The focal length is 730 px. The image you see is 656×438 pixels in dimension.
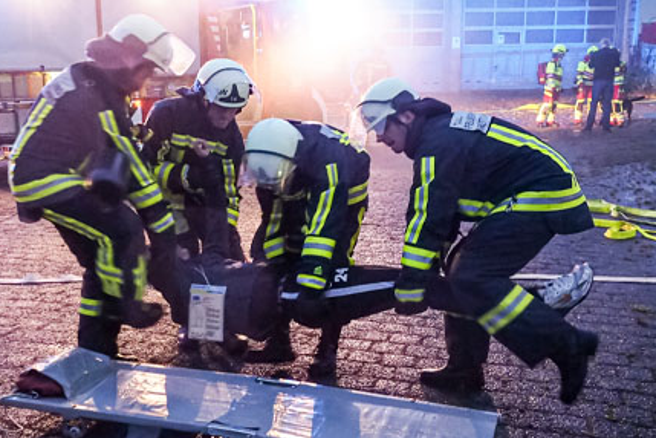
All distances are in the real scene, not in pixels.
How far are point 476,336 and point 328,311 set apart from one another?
77 centimetres

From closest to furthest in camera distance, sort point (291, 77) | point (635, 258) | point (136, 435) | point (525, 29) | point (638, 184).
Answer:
point (136, 435) → point (635, 258) → point (638, 184) → point (291, 77) → point (525, 29)

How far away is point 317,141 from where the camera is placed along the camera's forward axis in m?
3.92

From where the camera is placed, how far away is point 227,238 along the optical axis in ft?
15.2

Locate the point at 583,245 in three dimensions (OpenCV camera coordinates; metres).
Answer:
(2.39, 0.25, 6.91)

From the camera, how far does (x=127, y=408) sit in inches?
127

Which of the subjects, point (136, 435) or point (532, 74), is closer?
point (136, 435)

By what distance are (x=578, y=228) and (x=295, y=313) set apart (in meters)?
1.48

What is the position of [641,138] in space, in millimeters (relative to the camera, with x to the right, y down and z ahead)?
(6238, -1603, 14695)

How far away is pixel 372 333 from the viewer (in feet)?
15.4

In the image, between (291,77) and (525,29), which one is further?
(525,29)

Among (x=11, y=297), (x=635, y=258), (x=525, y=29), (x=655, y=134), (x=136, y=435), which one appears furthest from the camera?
(x=525, y=29)

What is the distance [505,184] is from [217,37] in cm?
902

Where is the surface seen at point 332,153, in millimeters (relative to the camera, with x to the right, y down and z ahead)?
(23, -346, 3869)

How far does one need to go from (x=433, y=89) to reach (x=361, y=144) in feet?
84.6

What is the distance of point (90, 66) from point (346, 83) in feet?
44.1

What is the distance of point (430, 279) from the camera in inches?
141

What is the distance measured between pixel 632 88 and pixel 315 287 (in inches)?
983

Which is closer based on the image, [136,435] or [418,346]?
[136,435]

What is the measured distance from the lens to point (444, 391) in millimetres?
3866

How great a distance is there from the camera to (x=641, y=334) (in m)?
4.63

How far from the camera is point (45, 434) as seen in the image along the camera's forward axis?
3.41 metres

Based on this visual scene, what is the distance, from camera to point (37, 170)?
356 cm
